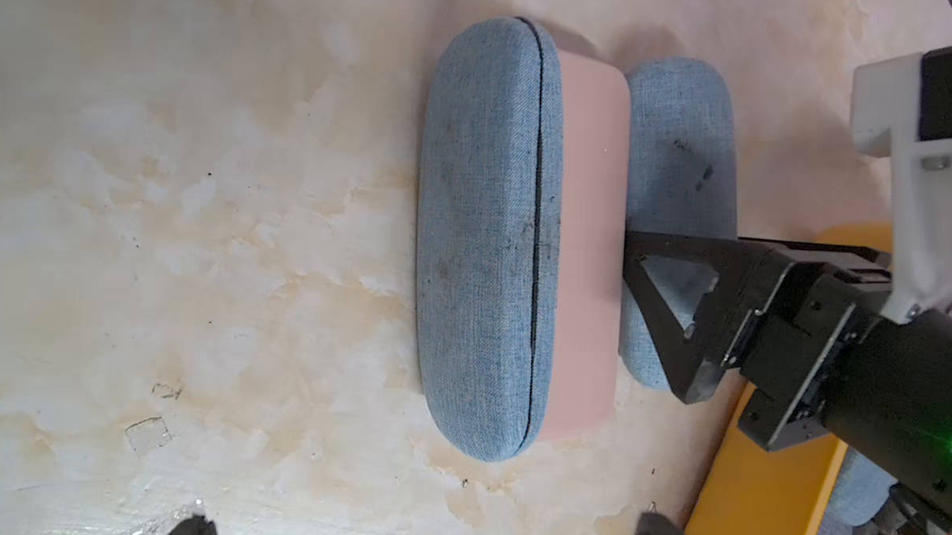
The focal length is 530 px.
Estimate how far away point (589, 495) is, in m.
0.291
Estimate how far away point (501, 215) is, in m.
0.184
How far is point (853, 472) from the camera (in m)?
0.296
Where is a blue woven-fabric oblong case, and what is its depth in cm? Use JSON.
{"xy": [492, 138], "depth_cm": 18.7}
